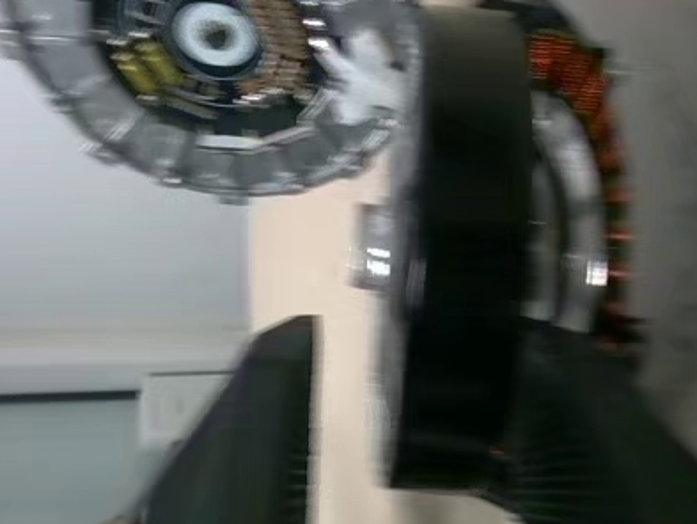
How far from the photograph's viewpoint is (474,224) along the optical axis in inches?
3.21

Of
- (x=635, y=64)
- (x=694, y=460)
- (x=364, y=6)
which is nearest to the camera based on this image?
(x=694, y=460)

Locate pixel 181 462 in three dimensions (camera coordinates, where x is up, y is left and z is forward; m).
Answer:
(-0.019, 0.016, 0.068)

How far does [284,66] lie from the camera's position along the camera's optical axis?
0.519ft

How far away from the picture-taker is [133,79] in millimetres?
160

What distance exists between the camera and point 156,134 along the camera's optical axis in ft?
0.553

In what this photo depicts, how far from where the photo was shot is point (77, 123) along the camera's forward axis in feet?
0.526

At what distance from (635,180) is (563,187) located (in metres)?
0.016

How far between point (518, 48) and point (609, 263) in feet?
0.102

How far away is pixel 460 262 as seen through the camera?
0.082 meters

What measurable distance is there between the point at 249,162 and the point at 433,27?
0.281ft

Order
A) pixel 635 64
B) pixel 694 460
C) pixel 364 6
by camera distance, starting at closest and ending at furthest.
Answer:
pixel 694 460 < pixel 635 64 < pixel 364 6

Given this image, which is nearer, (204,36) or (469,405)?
(469,405)

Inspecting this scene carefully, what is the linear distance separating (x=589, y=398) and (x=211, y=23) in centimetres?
11.6

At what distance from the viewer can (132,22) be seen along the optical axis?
150mm

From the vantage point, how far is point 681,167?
0.087 meters

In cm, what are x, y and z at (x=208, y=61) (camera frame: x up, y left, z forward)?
(4.6, 3.2, 15.9)

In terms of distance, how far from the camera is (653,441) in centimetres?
7.0

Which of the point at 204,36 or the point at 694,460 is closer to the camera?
the point at 694,460

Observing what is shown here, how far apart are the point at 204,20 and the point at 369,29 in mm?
36

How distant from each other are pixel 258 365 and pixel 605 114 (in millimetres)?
56

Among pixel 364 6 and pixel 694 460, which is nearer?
pixel 694 460

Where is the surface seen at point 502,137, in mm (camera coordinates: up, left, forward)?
(15, -18, 84)
